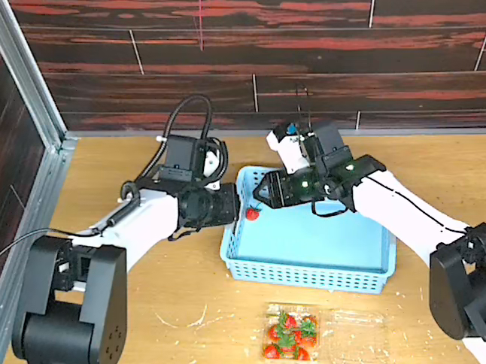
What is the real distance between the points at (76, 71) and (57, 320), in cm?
73.3
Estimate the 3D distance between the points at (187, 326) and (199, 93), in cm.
39.8
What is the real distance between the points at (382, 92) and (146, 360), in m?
0.696
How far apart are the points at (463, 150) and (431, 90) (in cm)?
15.4
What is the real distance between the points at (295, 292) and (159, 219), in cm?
37.3
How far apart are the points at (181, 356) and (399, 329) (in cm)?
36.9
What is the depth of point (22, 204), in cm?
114.2
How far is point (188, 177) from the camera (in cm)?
79.6
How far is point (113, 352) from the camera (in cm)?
55.3
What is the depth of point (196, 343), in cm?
92.1
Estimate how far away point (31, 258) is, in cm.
53.8
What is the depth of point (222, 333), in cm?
93.9
